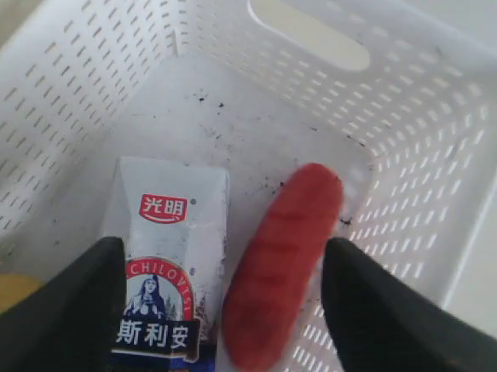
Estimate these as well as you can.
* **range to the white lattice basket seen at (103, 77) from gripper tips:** 10.5 centimeters.
